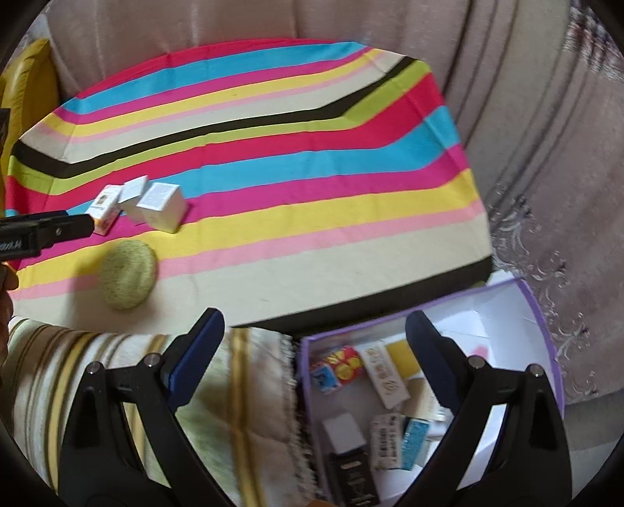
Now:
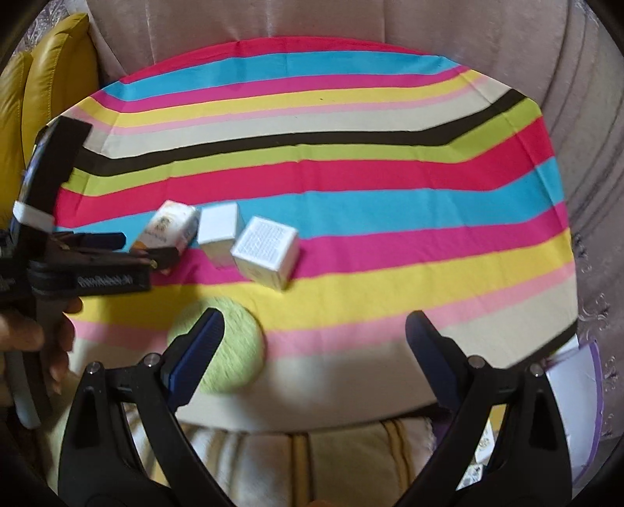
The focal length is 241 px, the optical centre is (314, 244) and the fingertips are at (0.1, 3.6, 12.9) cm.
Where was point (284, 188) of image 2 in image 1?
[189, 166]
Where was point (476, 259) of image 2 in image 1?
[344, 200]
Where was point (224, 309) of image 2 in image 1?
[132, 247]
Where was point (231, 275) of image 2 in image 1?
[143, 228]
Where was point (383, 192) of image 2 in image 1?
[266, 158]
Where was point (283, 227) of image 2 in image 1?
[171, 185]
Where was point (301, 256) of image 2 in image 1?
[189, 208]
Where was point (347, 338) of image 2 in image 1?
[213, 261]
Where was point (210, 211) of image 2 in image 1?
[129, 183]
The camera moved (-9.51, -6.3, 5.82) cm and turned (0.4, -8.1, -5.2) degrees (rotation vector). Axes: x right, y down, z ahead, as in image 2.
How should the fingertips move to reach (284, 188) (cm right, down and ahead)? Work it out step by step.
Match in image 1: (189, 166)
Lens distortion: too large to triangulate
Estimated depth ≈ 27.3 cm
Right of the camera ≈ -3.5 cm
Down from the camera ≈ -6.5 cm
Offset = (right, down, depth) - fingertips = (-3.5, -6.5, 27.3) - (0.1, 3.6, 12.9) = (-3.6, -10.1, 14.4) cm
Between the fingers? no
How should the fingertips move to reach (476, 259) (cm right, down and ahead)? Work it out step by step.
Match in image 1: (344, 200)
Lens distortion: too large to triangulate
Estimated depth ≈ 21.9 cm
Right of the camera ≈ 17.6 cm
Down from the camera ≈ 1.6 cm
Offset = (right, down, depth) - fingertips = (17.6, 1.6, 21.9) - (0.1, 3.6, 12.9) = (17.5, -2.0, 9.0) cm
Between the fingers? no
